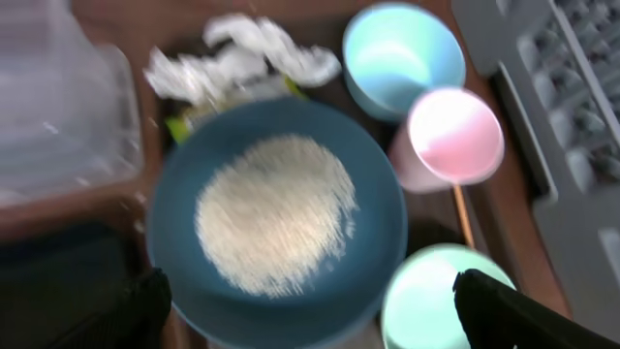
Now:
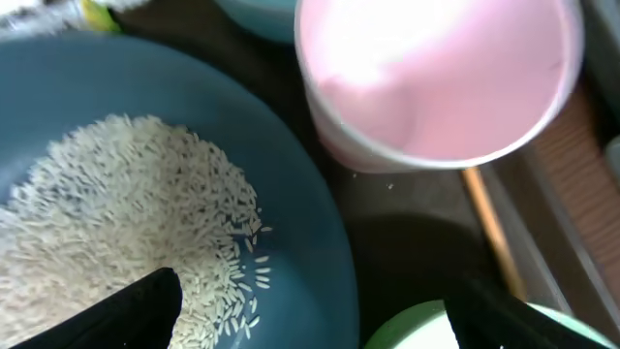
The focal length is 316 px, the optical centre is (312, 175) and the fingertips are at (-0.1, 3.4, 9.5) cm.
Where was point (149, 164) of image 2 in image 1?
[305, 163]
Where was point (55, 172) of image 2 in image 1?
[259, 157]
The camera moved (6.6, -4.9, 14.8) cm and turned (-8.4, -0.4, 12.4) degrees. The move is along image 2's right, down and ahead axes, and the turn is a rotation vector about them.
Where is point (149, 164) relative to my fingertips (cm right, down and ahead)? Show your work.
Match in image 1: (305, 163)
Lens distortion: small
With the camera's turn undone = (305, 163) rotated by (8.4, 0.4, -12.4) degrees = (300, 118)
Shift in x = 300 - 149 = 151 px
Pixels from centre = 300 - 312 = -12 px
Depth = (focal length * move right - pixels from centre * move ahead) / shift = (316 * 6.6 - (-12) * 14.8) / 151 = (2085.6 - (-177.6)) / 151 = 2263.2 / 151 = 15.0 cm
Right of the camera = (x - centre x) * depth / focal length = (149 - 312) * 15.0 / 316 = -7.7 cm
Down from the camera = (y - centre y) * depth / focal length = (164 - 175) * 15.0 / 316 = -0.5 cm
From the fingertips = (right, down, depth) - fingertips = (-7.7, -0.5, 15.0) - (-0.1, 3.4, 9.5) = (-7.6, -3.9, 5.5) cm
Between the fingers? no
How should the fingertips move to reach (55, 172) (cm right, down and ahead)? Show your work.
Match in image 1: (259, 157)
Lens distortion: small
With the camera's turn undone = (259, 157) rotated by (8.4, 0.4, -12.4) degrees = (253, 122)
Shift in x = 253 - 55 = 198 px
Pixels from centre = 253 - 312 = -59 px
Depth = (focal length * move right - pixels from centre * move ahead) / shift = (316 * 6.6 - (-59) * 14.8) / 198 = (2085.6 - (-873.2)) / 198 = 2958.8 / 198 = 14.9 cm
Right of the camera ~ -12.3 cm
Down from the camera ~ -0.2 cm
From the fingertips = (right, down, depth) - fingertips = (-12.3, -0.2, 14.9) - (-0.1, 3.4, 9.5) = (-12.2, -3.6, 5.4) cm
Between the fingers? no
